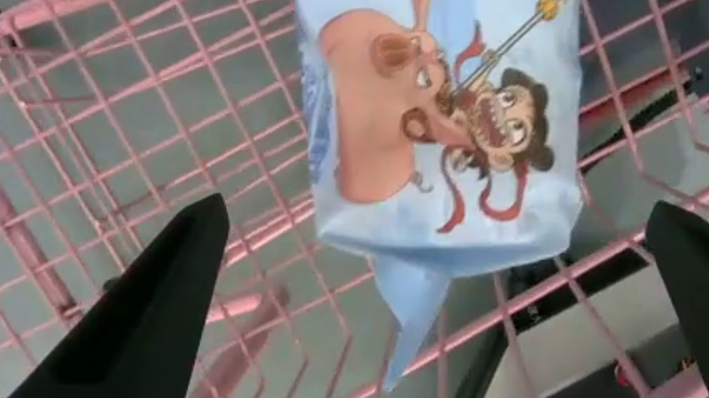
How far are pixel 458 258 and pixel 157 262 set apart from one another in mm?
76

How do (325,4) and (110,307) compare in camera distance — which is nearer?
(110,307)

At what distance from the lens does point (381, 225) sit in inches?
5.78

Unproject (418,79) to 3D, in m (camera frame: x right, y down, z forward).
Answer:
(0.016, -0.029, 0.135)

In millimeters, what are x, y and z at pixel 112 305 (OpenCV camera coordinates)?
(-40, 18, 94)

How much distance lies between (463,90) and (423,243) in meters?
0.04

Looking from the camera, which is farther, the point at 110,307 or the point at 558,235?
the point at 558,235

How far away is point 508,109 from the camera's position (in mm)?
130

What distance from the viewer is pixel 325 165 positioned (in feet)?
0.49

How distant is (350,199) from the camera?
5.80 inches

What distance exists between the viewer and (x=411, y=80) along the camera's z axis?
136 mm

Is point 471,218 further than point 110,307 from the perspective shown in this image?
Yes

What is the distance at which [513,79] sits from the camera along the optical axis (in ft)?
0.42

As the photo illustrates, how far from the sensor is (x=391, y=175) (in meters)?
0.14

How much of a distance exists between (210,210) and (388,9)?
0.212 feet

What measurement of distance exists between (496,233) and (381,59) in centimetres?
5.3

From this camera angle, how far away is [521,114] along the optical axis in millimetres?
130

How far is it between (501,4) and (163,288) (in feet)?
0.31

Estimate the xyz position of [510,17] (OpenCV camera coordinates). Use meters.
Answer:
(0.036, -0.042, 0.127)

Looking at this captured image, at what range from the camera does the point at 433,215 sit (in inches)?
5.62
